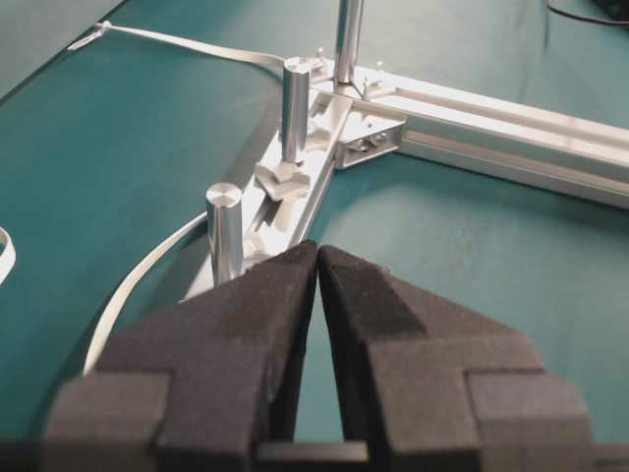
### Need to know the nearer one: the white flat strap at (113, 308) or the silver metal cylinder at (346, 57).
white flat strap

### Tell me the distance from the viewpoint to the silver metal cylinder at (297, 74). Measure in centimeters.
25.0

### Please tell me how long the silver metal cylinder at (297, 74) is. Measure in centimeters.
4.7

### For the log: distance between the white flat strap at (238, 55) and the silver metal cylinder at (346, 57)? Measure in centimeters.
9.8

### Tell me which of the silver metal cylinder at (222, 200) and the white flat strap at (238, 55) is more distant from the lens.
white flat strap

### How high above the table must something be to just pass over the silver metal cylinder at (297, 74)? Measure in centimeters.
8.3

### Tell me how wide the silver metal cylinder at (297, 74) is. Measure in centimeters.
1.0

